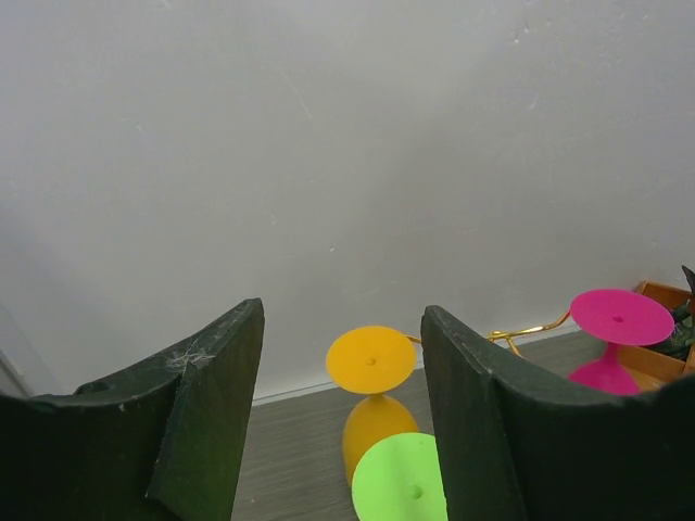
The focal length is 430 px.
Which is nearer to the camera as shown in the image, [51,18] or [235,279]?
[51,18]

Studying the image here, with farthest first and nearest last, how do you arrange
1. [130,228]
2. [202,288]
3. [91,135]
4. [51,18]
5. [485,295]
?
[485,295], [202,288], [130,228], [91,135], [51,18]

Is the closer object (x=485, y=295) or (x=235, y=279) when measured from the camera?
(x=235, y=279)

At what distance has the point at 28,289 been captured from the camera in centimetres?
54.3

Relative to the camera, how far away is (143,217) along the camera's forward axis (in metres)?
0.52

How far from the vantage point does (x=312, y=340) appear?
0.66m

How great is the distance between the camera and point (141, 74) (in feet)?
1.47

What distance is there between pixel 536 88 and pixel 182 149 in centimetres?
43.5

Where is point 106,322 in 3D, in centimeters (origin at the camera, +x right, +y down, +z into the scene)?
(-33.5, 8.4, 58.6)

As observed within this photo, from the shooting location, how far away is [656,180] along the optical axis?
619 mm

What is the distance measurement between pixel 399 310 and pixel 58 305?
0.48 m

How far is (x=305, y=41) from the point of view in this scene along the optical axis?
0.46m

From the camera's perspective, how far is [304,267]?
0.59m

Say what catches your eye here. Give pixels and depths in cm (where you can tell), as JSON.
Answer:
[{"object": "back wall", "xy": [326, 163], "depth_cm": 52.7}, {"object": "pink glass", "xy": [619, 320]}]

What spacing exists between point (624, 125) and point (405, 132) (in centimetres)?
30.6

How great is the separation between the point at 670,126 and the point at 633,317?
0.38 meters

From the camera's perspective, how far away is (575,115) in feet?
1.80

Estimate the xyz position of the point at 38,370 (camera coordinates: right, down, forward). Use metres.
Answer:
(-0.446, 0.156, 0.606)
